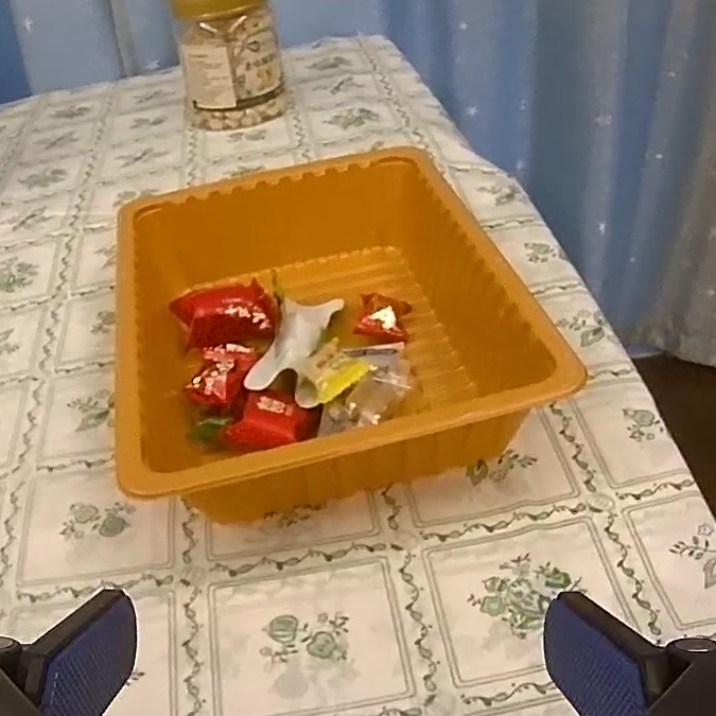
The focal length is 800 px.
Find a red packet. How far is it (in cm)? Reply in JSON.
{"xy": [275, 419], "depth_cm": 40.7}
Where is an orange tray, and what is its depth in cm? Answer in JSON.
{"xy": [363, 223], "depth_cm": 54.9}
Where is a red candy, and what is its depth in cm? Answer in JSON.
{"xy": [239, 309], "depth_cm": 47.6}
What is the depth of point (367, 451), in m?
0.337
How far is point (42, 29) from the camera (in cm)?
85.3
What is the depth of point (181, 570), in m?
0.375
